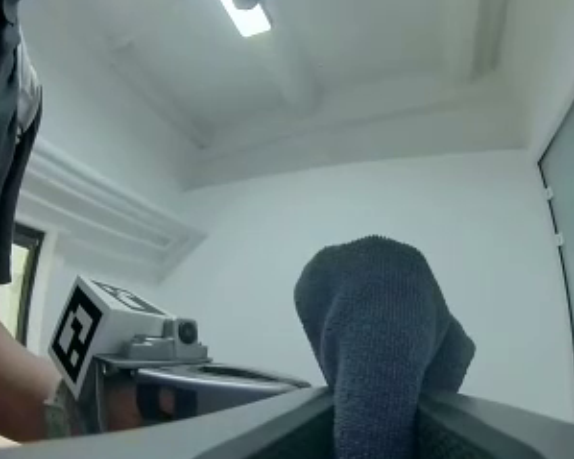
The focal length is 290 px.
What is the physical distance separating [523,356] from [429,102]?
2.079 meters

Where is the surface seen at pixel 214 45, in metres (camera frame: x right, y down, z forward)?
(-0.678, -1.525, 2.295)

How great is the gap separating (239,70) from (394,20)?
54.97 inches

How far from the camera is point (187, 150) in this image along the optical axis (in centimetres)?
311.6

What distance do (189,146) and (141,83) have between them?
2.642 feet

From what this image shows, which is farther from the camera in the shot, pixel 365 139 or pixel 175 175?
pixel 175 175

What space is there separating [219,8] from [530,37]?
2.241 metres

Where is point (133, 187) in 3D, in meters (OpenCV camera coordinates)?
(-1.375, -0.370, 2.588)

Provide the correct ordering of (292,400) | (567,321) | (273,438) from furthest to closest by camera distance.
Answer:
(567,321)
(292,400)
(273,438)

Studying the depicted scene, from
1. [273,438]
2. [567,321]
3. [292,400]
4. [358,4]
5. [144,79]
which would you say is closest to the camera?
[273,438]

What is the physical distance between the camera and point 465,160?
178.5 cm

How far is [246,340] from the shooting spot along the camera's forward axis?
6.950ft

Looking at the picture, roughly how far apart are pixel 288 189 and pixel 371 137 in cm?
80.3

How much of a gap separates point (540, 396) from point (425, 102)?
2366mm

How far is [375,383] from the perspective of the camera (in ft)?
0.268

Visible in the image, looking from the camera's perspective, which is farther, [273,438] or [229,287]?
[229,287]

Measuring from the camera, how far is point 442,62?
215.1 centimetres

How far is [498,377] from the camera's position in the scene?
1269mm

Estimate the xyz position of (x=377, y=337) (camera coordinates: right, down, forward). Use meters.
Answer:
(0.028, 0.036, 0.089)

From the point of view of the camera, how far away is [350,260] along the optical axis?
0.343ft

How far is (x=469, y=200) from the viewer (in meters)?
1.678

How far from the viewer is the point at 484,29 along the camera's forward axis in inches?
68.03
